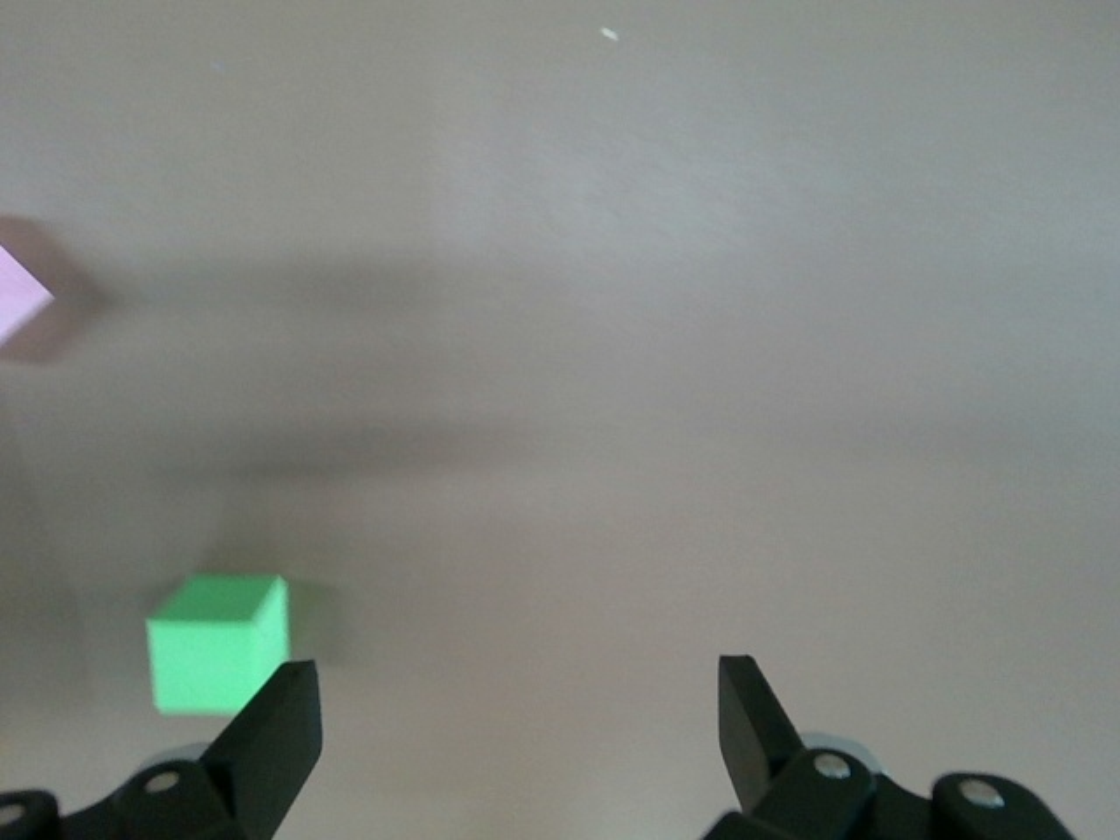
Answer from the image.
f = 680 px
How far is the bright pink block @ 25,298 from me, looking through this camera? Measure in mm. 376 mm
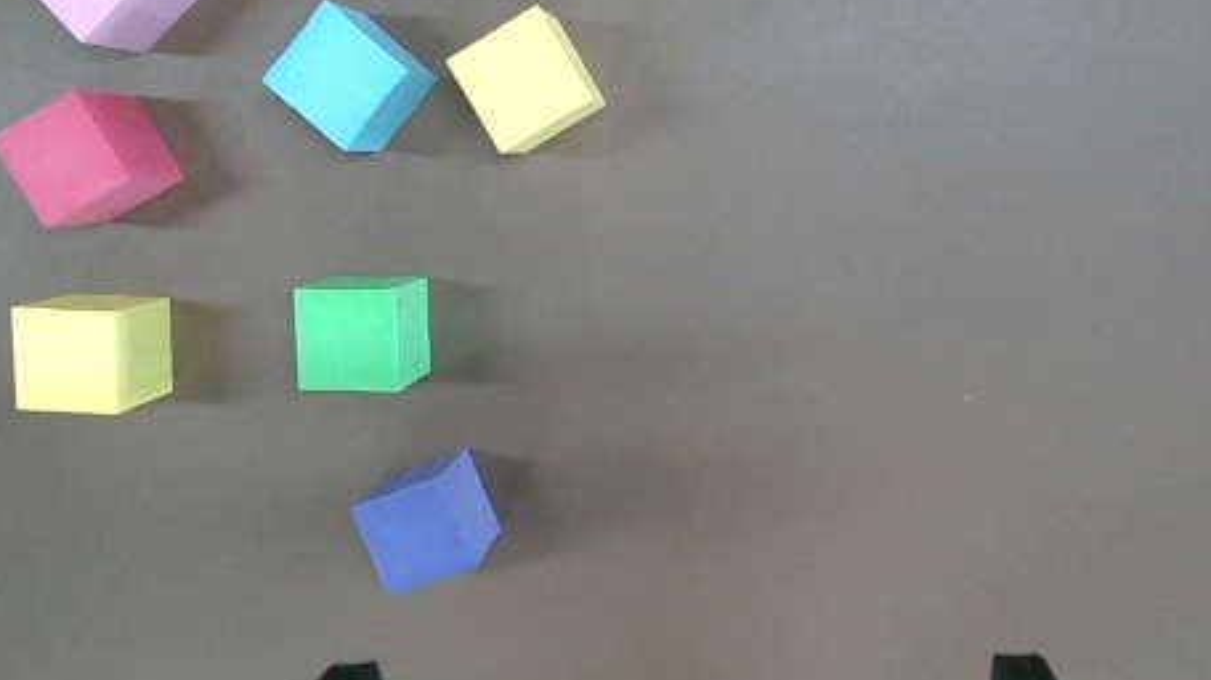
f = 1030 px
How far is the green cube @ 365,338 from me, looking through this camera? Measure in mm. 597 mm
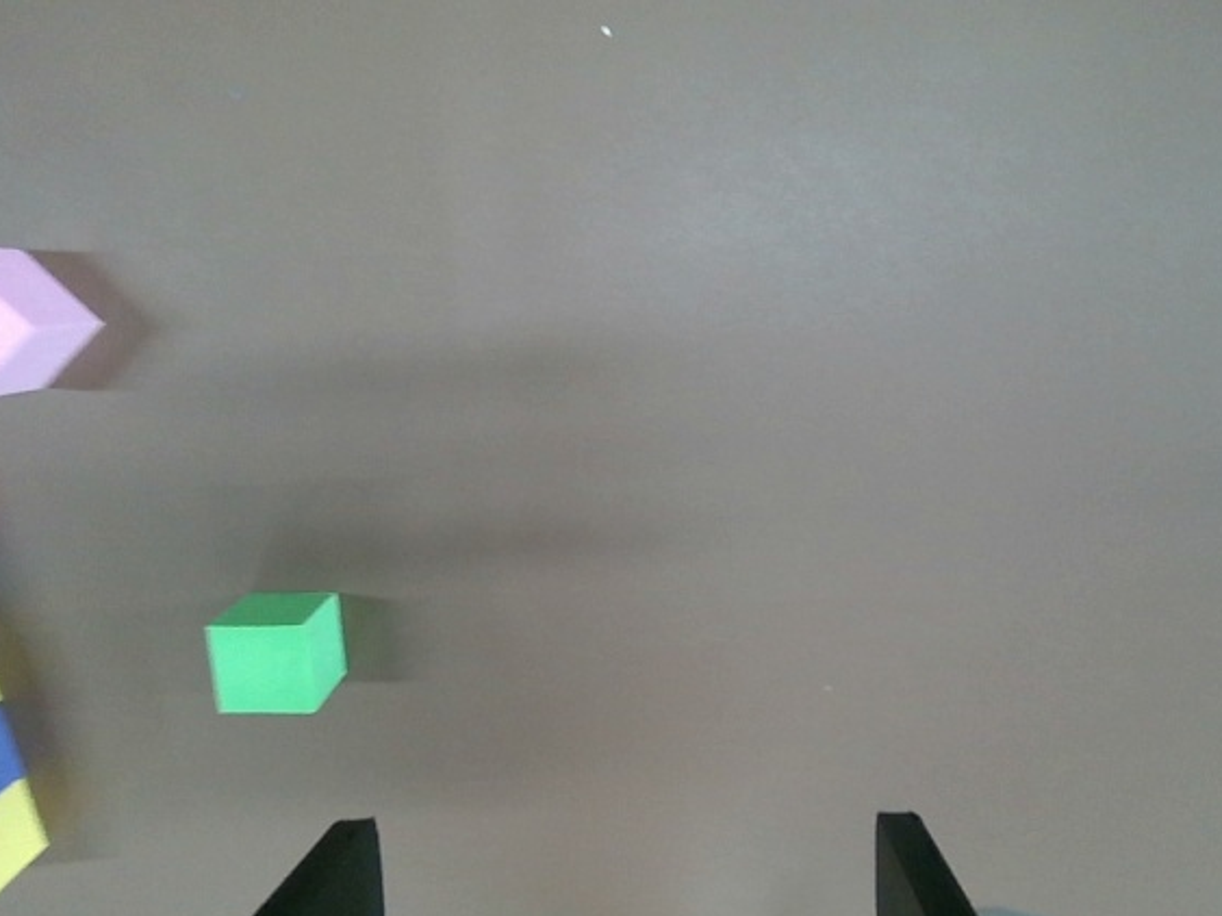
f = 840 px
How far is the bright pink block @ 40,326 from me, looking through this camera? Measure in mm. 468 mm
